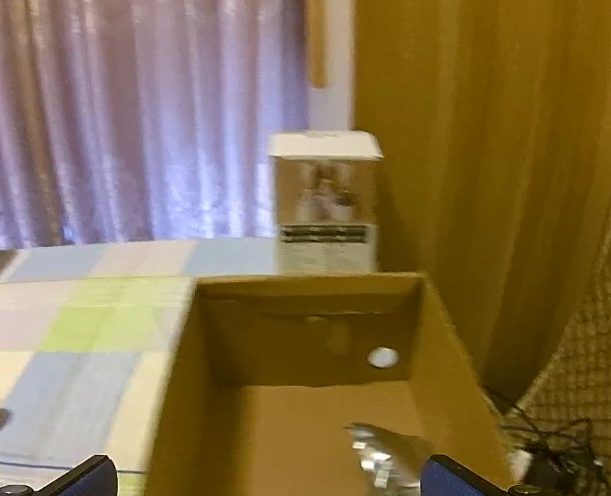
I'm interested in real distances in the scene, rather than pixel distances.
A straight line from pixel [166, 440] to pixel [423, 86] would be 0.61 m long.
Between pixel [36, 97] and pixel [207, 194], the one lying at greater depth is pixel [207, 194].
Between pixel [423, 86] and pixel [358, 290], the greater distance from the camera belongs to pixel [423, 86].
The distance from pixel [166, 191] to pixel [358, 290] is 1.33 m.
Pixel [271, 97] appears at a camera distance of 1.51 m.
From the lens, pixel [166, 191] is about 1.66 m away.
